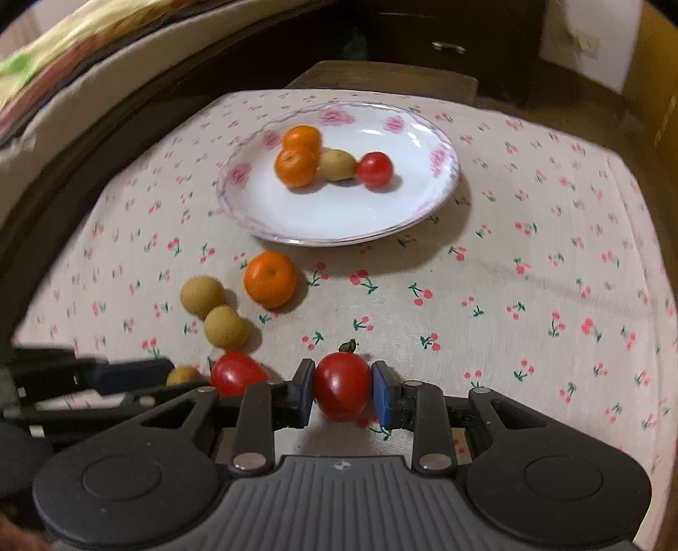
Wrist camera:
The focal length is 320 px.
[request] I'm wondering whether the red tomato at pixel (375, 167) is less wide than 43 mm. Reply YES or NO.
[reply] YES
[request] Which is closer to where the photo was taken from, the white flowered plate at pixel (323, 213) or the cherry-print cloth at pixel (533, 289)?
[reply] Closer: the cherry-print cloth
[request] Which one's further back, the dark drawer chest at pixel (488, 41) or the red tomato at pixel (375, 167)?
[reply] The farther one is the dark drawer chest.
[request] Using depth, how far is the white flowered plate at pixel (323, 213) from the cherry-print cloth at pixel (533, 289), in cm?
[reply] It's about 16.0 cm.
